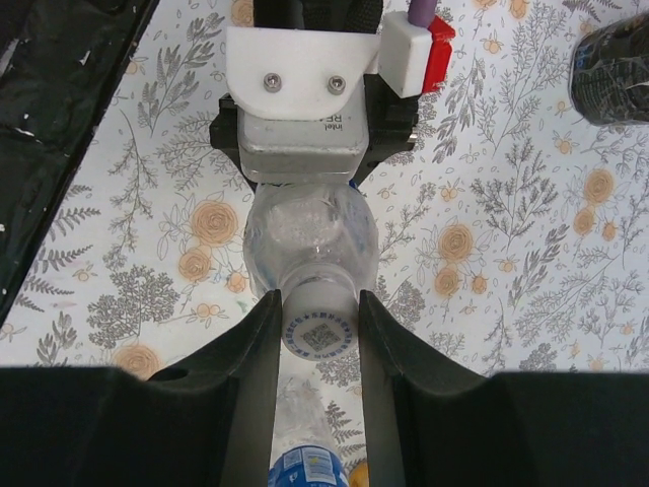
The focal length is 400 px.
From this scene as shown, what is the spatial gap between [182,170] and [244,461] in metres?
0.304

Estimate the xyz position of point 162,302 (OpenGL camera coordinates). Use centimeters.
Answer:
(-14.3, -4.8, -35.0)

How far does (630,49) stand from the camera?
0.338 metres

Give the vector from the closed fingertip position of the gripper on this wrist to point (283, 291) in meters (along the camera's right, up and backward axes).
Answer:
(-0.014, 0.003, -0.001)

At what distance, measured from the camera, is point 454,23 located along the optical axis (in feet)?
1.197

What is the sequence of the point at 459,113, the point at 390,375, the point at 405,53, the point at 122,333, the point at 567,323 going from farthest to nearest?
the point at 567,323
the point at 459,113
the point at 122,333
the point at 405,53
the point at 390,375

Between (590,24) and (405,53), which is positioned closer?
(405,53)

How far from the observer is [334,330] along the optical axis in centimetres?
14.0

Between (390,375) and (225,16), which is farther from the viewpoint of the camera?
(225,16)

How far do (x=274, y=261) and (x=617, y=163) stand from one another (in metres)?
0.447

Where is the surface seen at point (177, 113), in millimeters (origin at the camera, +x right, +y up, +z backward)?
(-120, 110, -325)

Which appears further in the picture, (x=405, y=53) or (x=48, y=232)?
(x=48, y=232)

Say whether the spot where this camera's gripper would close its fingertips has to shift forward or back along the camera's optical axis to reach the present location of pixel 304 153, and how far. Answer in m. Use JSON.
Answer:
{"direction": "back", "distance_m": 0.024}

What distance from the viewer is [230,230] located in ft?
1.156

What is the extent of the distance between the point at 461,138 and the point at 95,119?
325 mm

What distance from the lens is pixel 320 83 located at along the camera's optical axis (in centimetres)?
12.5

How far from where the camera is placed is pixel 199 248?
34.9cm

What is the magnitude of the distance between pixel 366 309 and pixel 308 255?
0.048 metres

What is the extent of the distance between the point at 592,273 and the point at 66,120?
550mm

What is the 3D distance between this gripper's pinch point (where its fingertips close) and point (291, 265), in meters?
0.022

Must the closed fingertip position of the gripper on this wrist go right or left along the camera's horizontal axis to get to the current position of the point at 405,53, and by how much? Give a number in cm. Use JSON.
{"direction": "right", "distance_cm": 2.4}

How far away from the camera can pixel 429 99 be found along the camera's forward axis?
0.372m

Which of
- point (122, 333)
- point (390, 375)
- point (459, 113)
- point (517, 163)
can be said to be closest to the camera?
point (390, 375)

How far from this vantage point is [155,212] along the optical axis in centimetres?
33.5

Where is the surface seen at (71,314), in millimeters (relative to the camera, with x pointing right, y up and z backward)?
(-215, -56, -334)

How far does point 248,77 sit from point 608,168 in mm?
462

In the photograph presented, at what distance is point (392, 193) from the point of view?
381mm
